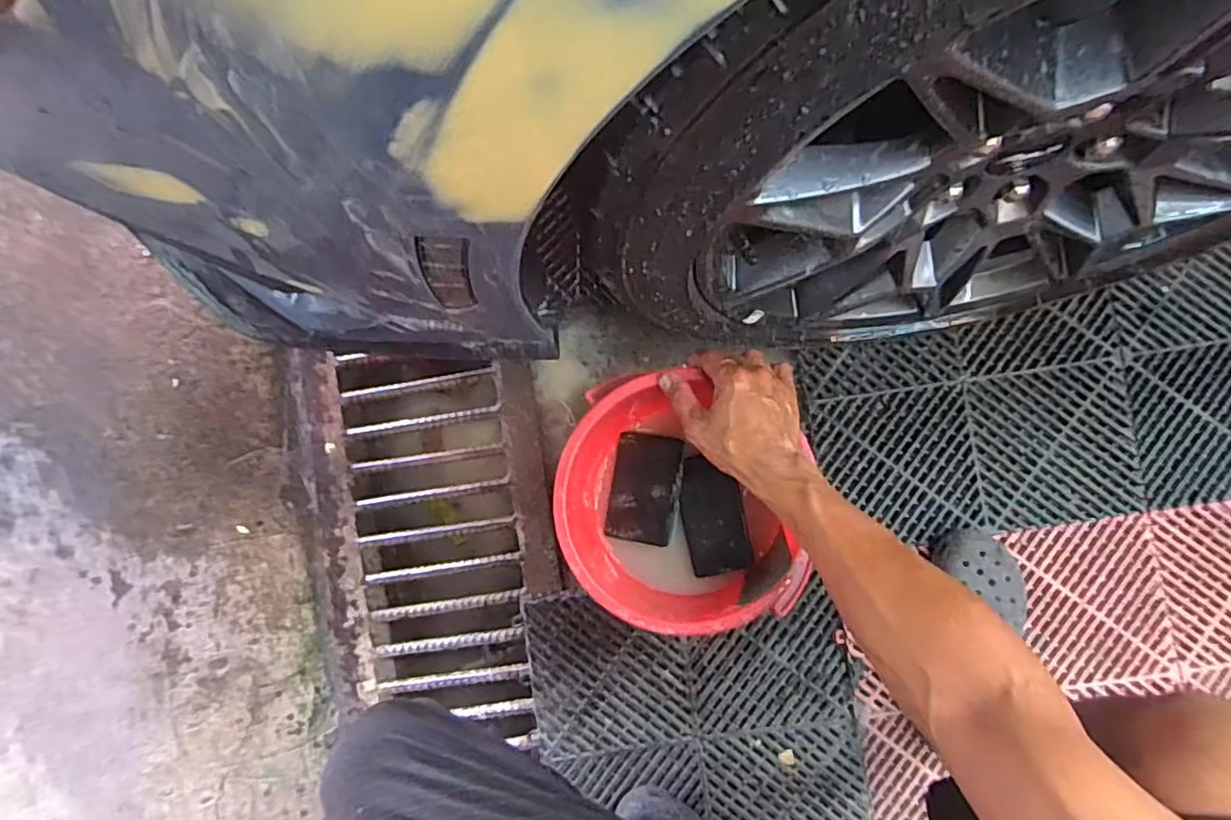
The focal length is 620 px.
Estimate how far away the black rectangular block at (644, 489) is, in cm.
67.6
